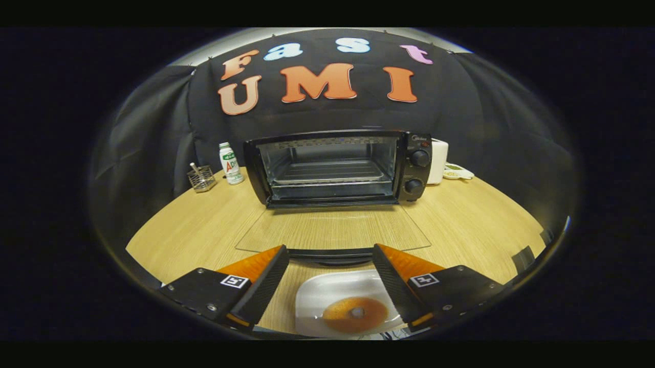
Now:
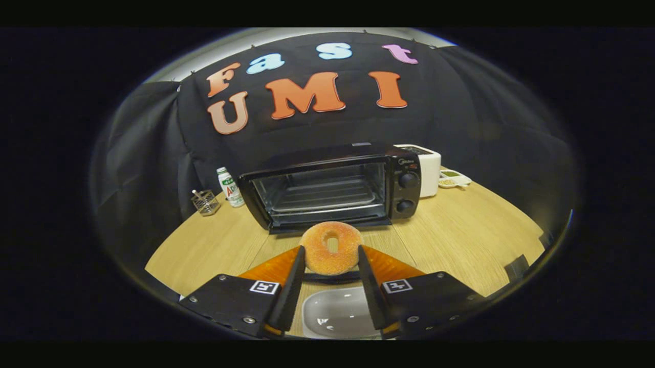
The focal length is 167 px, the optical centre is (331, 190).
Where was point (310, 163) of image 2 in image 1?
[321, 131]
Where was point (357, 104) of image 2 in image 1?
[368, 95]
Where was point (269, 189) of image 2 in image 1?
[273, 162]
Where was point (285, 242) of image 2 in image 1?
[283, 218]
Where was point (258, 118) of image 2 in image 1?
[267, 101]
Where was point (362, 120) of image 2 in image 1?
[371, 110]
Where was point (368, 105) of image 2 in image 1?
[379, 96]
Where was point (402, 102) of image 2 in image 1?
[412, 97]
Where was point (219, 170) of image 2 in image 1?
[221, 145]
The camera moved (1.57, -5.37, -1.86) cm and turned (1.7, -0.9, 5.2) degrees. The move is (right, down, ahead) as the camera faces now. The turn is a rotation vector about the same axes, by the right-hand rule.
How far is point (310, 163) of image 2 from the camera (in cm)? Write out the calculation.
Match in image 1: (321, 131)
Lens distortion: too large to triangulate
Depth ≈ 30.5 cm
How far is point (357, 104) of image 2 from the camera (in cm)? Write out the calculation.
Match in image 1: (368, 95)
Lens distortion: too large to triangulate
Depth ≈ 76.9 cm
